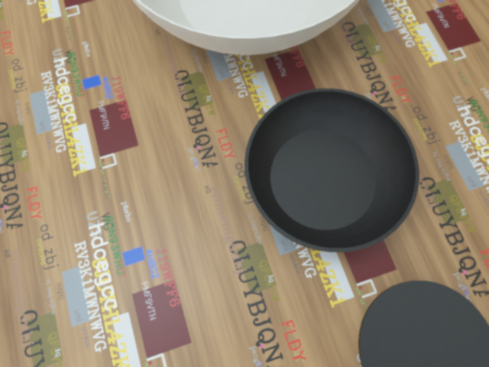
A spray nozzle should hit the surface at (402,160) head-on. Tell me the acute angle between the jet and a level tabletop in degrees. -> 24
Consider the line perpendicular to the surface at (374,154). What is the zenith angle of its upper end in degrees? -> 45
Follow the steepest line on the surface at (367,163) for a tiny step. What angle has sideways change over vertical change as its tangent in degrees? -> 89
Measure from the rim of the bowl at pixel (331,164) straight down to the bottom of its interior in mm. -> 29
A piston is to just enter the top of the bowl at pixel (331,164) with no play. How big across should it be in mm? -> 114
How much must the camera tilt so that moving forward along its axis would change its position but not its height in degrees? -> 73
